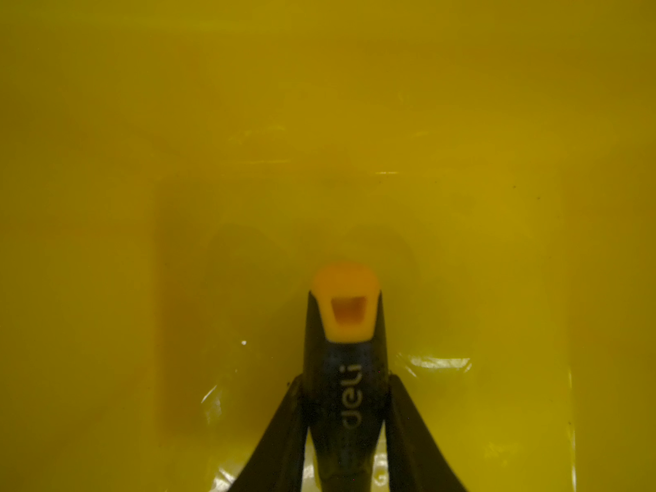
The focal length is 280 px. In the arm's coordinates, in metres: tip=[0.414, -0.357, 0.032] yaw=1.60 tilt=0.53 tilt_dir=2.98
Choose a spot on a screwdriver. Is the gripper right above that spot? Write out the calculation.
Screwdriver: at (342, 384)
Where the gripper would land: (345, 396)
Error right in the picture ≈ -0.003 m
Error up in the picture ≈ 0.011 m
Picture right, in the arm's axes = (cos(yaw), sin(yaw)) = (cos(1.60), sin(1.60)) = (-0.029, 1.000)
Picture up, in the arm's axes = (-sin(yaw), cos(yaw)) = (-1.000, -0.029)
Move = error right · picture right + error up · picture up = -0.003 · (-0.029, 1.000) + 0.011 · (-1.000, -0.029) = (-0.011, -0.003) m
New position = tip + move = (0.414, -0.357) + (-0.011, -0.003) = (0.403, -0.360) m
Length of the move = √((-0.011)² + (-0.003)²) = 0.011 m
Lined up (within 0.02 m)? 0.011 < 0.02, so yes
